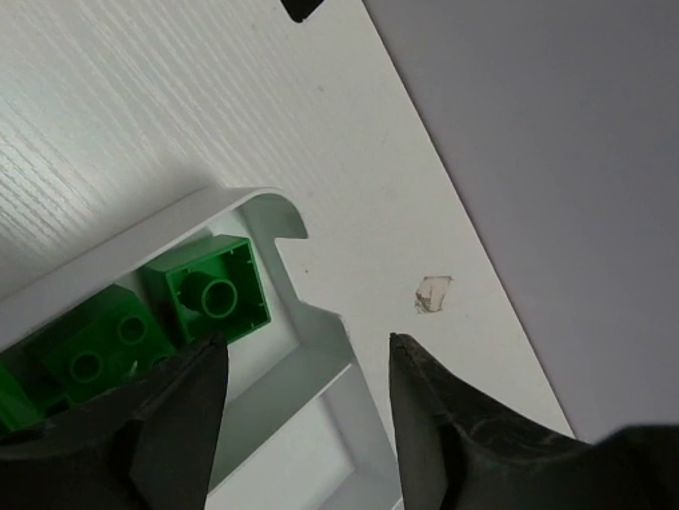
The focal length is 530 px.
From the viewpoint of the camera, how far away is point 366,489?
0.245 metres

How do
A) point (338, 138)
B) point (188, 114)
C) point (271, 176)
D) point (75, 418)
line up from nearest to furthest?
1. point (75, 418)
2. point (188, 114)
3. point (271, 176)
4. point (338, 138)

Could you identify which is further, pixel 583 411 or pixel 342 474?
pixel 583 411

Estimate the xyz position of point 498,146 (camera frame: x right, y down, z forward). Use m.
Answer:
(0.076, -0.052, 0.257)

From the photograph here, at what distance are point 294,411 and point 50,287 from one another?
0.305ft

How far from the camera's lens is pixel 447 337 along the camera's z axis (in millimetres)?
306

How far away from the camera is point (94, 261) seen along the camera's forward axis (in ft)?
0.503

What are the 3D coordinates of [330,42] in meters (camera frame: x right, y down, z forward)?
(-0.004, -0.088, 0.222)

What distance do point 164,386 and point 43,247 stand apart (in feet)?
0.277

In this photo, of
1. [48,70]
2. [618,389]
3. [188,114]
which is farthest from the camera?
[618,389]

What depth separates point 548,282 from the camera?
31.7cm

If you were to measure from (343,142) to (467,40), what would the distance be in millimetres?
65

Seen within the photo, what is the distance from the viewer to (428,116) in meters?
0.266

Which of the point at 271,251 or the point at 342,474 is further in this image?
the point at 342,474

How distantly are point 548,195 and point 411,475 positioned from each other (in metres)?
0.200

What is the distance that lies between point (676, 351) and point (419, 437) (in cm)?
27.6

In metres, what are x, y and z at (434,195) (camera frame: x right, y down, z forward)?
(0.050, -0.031, 0.282)

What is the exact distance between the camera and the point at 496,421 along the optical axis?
0.082m

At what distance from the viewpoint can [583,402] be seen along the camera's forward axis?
1.330ft

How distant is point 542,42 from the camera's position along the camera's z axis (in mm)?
205

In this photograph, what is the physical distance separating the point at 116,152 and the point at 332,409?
14.3cm

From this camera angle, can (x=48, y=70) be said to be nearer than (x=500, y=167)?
Yes

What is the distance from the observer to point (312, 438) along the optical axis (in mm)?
236
